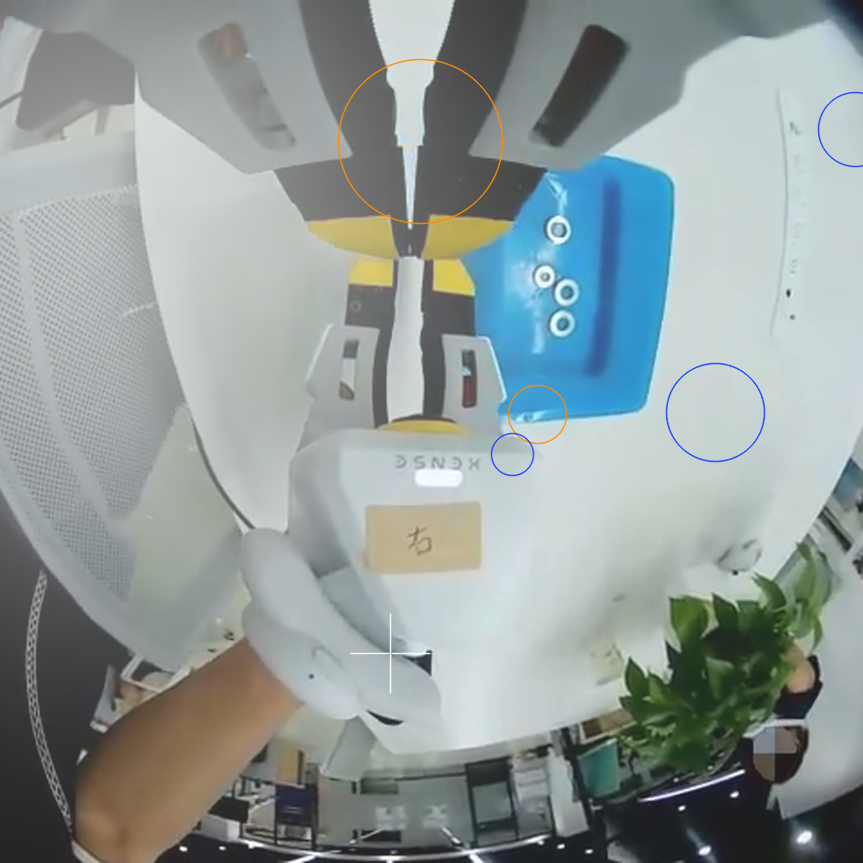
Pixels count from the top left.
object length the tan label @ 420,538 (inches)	1.0
